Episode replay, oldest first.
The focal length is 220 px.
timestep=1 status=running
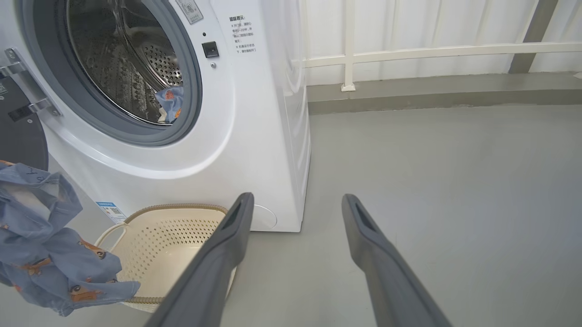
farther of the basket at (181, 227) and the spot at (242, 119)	the basket at (181, 227)
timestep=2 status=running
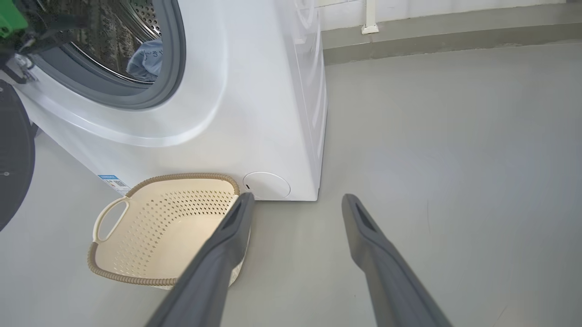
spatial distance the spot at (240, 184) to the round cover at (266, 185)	2.4 in
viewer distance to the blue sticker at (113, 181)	23.2 in
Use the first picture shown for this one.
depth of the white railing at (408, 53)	41.8 in
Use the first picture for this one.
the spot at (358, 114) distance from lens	42.7 in
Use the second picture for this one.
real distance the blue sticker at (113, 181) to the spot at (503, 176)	37.4 in
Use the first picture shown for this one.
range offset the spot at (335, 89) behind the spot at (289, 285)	26.8 in
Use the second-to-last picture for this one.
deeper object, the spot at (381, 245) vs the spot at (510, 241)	the spot at (510, 241)
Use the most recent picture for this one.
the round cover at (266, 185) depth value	19.4 in
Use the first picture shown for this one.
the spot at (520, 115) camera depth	35.3 in
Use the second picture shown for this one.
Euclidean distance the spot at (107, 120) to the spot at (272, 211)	15.6 in
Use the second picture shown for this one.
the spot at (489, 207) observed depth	17.3 in
